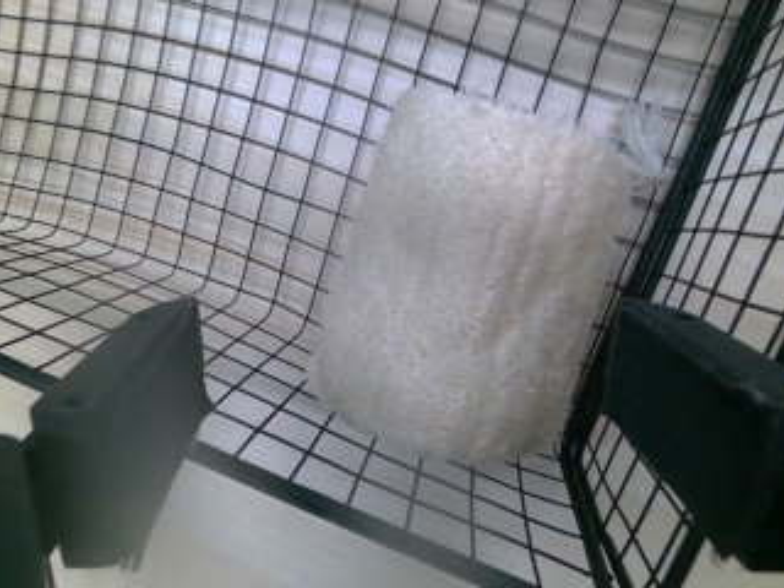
**the loofah, width
Options: 12.2 cm | 23.9 cm | 6.2 cm | 46.7 cm**
6.2 cm

